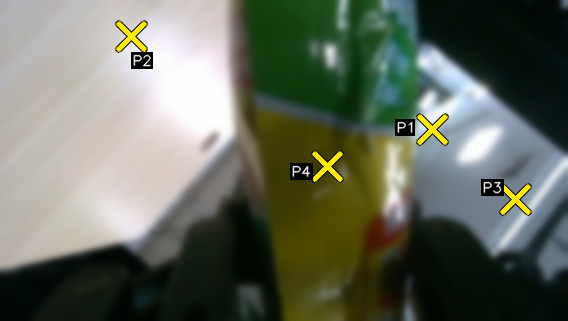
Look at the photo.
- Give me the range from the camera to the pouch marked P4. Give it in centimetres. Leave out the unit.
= 6.0
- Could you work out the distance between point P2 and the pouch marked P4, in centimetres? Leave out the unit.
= 27.0
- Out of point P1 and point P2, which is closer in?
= point P2
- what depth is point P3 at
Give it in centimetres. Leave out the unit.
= 239.0
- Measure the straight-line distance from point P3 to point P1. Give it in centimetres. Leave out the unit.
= 116.5
